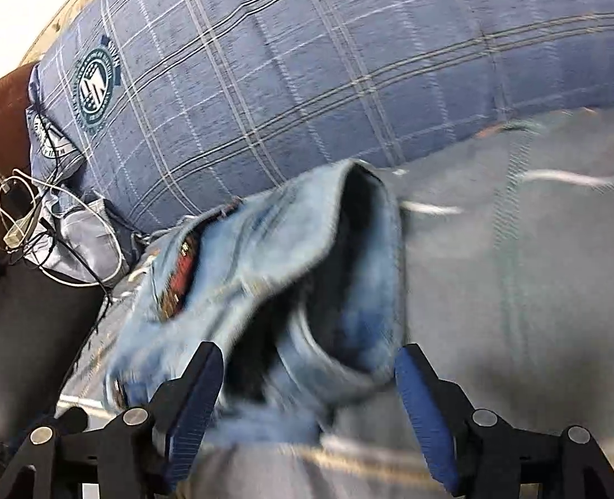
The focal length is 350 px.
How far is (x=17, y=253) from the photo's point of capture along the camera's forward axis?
0.42 metres

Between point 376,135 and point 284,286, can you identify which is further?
point 376,135

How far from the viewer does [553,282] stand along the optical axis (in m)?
0.18

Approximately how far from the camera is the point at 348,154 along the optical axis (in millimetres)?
412

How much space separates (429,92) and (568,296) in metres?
0.28

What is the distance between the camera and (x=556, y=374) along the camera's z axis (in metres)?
0.14

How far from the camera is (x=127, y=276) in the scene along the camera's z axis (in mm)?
492

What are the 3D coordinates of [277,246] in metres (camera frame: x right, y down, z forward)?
(-0.019, -0.002, 0.218)

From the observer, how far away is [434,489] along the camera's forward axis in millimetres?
140

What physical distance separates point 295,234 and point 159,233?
1.336 ft

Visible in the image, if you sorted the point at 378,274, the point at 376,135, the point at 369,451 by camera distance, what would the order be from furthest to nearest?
the point at 376,135 > the point at 378,274 > the point at 369,451

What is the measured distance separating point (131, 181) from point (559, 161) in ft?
1.89

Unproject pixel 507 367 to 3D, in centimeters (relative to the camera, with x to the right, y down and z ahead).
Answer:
(11.5, 6.7, 16.4)

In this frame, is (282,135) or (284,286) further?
(282,135)

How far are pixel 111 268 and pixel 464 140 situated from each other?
53.3 centimetres

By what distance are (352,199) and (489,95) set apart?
23.1 cm

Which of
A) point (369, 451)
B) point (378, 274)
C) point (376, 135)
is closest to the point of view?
point (369, 451)

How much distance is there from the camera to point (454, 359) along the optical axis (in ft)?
0.61

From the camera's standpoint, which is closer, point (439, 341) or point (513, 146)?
point (439, 341)

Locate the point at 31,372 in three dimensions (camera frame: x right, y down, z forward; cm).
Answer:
(-38.8, 17.1, 34.3)

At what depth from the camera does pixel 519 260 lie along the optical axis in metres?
0.20

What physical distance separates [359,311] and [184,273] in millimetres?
136

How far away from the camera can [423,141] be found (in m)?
0.38
